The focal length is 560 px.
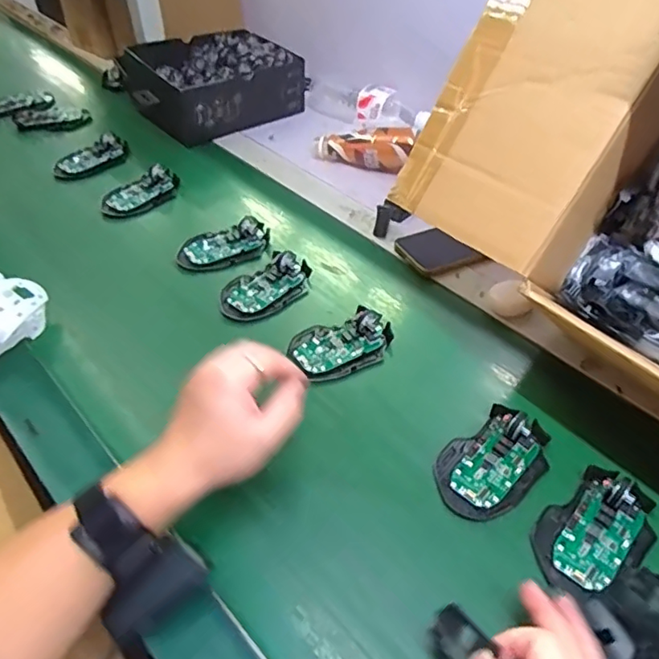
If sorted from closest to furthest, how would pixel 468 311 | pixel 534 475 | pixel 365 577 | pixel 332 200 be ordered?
pixel 365 577 < pixel 534 475 < pixel 468 311 < pixel 332 200

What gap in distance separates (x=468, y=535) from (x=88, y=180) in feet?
2.48

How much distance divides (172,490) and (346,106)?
0.79 metres

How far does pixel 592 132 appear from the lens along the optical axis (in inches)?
16.88

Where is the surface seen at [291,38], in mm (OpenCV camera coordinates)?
(-80, -615, 1205)

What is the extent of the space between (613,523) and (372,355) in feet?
0.86

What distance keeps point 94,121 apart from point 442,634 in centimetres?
95.9

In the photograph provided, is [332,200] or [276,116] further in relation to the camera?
[276,116]

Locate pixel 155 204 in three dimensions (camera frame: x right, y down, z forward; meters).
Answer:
(-0.241, -0.173, 0.788)

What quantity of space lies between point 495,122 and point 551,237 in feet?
0.38

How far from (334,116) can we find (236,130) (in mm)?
179

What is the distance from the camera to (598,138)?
16.85 inches

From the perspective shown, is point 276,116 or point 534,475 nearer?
point 534,475

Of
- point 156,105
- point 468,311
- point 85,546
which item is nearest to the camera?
point 85,546

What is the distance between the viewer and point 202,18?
1.01m

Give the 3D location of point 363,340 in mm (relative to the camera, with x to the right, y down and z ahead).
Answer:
(36, 12, 578)

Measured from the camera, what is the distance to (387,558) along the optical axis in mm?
433

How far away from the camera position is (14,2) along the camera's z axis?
1.35m

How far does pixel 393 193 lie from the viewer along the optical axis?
0.56 m

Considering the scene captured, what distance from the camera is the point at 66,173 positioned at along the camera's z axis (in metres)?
0.86

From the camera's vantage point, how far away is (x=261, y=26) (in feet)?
3.82

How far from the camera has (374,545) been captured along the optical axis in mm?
439

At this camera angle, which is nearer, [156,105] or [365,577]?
[365,577]
